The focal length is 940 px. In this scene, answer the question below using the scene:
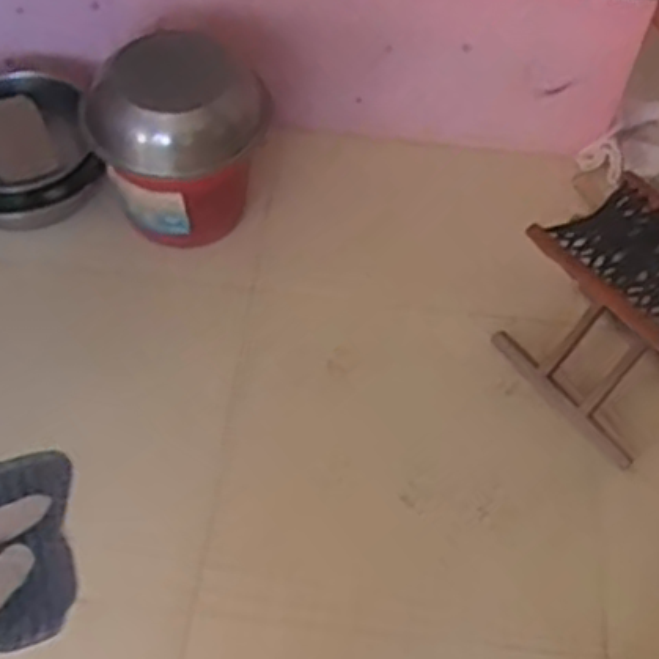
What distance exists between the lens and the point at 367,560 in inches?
55.23

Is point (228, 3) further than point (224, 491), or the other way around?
point (228, 3)

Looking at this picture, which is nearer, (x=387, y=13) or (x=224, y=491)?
(x=224, y=491)

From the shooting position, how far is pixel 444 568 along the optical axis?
138.1 cm

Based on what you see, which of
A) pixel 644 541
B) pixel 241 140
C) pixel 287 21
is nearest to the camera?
pixel 644 541

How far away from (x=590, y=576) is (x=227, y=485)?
22.31 inches

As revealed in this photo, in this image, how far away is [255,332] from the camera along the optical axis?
1636 mm

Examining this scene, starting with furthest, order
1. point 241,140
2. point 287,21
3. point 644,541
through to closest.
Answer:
point 287,21 > point 241,140 > point 644,541

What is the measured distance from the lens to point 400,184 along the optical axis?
183.4 cm

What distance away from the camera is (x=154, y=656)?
1.336 m

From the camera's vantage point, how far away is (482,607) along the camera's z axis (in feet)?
4.396

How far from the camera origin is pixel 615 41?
1.656 meters

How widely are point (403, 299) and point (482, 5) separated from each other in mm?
542

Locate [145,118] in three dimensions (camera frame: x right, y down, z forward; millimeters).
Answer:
(-297, -341, 1509)

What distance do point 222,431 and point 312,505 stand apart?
0.657ft

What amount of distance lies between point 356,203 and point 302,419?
1.610ft

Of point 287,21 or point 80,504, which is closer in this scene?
point 80,504

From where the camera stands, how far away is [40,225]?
5.593 feet

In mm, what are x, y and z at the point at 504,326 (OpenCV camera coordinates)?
(309, -6, 1653)

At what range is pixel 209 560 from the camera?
1.417m

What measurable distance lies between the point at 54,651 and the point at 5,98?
1003 mm

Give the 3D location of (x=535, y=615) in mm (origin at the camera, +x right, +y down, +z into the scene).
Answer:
(290, 402, 1329)

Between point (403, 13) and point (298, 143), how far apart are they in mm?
338
